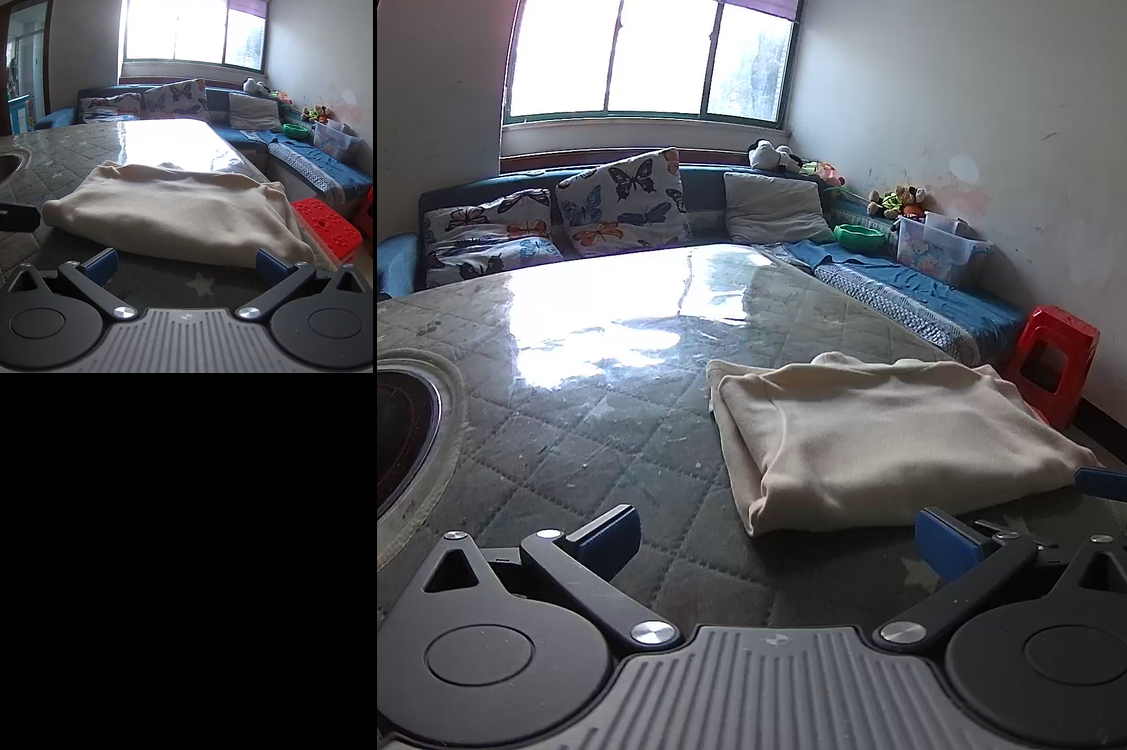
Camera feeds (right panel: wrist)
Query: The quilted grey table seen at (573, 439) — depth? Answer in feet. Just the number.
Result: 0.9
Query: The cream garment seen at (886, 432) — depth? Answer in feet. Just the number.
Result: 0.8
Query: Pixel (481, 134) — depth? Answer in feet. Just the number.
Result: 5.0
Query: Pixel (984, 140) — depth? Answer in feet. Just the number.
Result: 5.7
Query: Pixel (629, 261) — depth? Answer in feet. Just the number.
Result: 2.0
